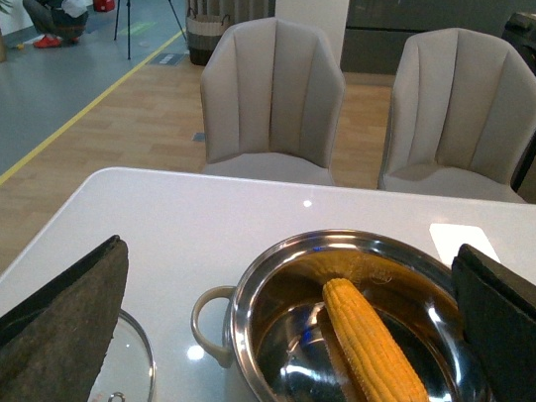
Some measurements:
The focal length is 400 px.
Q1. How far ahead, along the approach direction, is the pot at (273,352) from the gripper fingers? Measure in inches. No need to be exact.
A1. Ignoring sideways offset, the pot at (273,352) is ahead of the fingertips along the approach axis by 7 in.

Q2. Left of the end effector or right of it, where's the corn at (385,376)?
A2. In the photo, the corn at (385,376) is found to the right of the gripper.

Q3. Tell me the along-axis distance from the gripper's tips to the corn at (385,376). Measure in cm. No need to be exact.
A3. Depth-wise, along the approach, the corn at (385,376) lies in front of the fingers by 13 cm.

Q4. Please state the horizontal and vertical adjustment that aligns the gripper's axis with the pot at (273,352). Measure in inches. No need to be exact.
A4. To line the gripper up with the pot at (273,352) in its own frame, it should move 1 in right and 12 in down.

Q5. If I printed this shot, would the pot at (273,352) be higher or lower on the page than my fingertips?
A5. In the shot, the pot at (273,352) appears lower than the fingertips.

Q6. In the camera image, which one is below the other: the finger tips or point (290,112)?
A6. In the camera image, the finger tips are below point (290,112).

